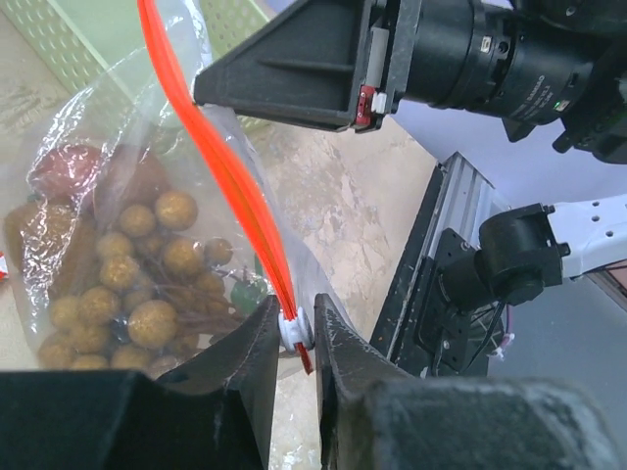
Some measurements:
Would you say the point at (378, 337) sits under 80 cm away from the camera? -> yes
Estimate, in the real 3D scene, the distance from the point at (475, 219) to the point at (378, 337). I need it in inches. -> 12.3 in
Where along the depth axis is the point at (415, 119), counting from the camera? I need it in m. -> 0.659 m
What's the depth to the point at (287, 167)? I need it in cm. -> 44.8 cm
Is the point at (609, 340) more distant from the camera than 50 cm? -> yes
